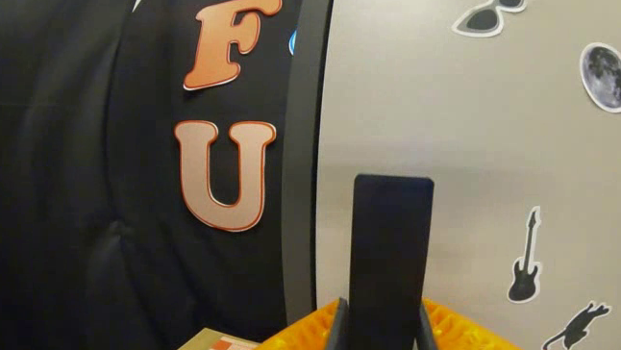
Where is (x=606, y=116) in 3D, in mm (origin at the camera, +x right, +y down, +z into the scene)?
(156, -37, 111)

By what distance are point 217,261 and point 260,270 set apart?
12.5 cm

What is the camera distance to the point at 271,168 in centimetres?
68.7

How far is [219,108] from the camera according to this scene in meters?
0.736

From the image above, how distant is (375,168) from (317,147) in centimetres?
3.1

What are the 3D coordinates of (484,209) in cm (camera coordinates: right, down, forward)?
(8.3, 2.0, 13.6)

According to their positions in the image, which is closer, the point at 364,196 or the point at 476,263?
the point at 364,196

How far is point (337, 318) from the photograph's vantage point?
0.119 meters

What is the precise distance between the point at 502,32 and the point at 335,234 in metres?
0.149

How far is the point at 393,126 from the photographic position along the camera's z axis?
0.475 ft

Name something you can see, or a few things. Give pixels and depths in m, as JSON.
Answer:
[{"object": "dark upright handle", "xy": [388, 264], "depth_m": 0.115}, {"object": "shoe cabinet door", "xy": [525, 130], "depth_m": 0.126}]

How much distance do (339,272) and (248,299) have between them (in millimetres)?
690

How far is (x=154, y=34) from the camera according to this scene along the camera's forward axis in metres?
0.822

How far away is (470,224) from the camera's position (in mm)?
137

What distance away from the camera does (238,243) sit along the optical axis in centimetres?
73.5

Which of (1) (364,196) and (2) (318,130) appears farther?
(2) (318,130)

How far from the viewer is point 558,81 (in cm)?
11.8

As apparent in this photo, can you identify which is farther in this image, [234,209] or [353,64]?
[234,209]
